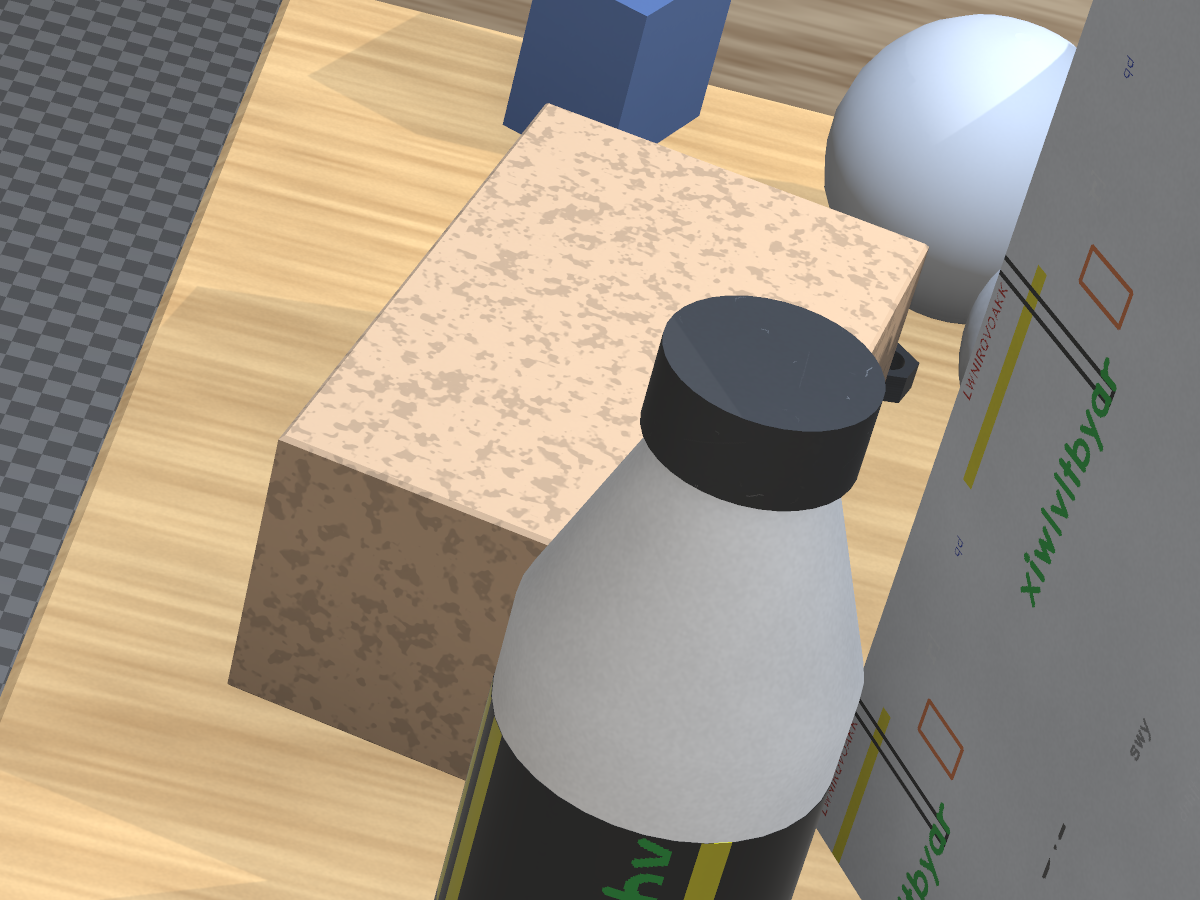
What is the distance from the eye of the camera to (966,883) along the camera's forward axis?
0.58 meters

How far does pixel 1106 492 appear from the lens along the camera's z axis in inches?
21.23

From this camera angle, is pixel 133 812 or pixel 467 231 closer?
pixel 133 812

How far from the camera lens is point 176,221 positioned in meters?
2.26

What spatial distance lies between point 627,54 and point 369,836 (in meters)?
0.23

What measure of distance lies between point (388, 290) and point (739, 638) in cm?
28.6

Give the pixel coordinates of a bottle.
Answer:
(685, 635)

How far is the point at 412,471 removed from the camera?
1.946 feet

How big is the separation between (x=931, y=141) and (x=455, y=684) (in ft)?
0.62

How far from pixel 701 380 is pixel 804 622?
3.7cm

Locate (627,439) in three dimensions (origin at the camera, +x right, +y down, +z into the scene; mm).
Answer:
(5, -2, 614)

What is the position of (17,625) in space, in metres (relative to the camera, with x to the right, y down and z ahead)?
(-0.314, 0.095, 1.910)

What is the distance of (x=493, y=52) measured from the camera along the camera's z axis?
827 mm

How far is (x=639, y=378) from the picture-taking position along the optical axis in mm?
630

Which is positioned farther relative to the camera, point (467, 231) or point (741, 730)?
point (467, 231)

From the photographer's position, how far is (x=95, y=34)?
2425 millimetres

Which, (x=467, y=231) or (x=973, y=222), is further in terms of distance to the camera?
(x=973, y=222)

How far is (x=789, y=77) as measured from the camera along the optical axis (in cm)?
112.7
